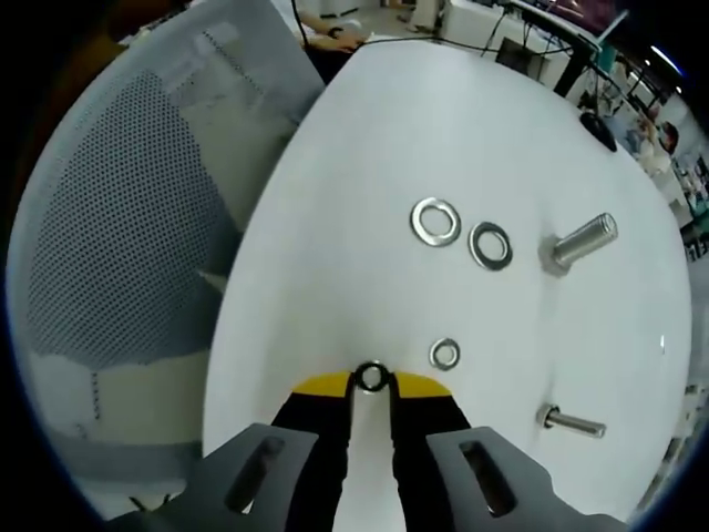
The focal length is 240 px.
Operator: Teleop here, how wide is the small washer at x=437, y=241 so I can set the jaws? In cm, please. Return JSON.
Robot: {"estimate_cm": 3.4}
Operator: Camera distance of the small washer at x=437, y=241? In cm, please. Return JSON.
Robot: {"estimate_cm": 14.0}
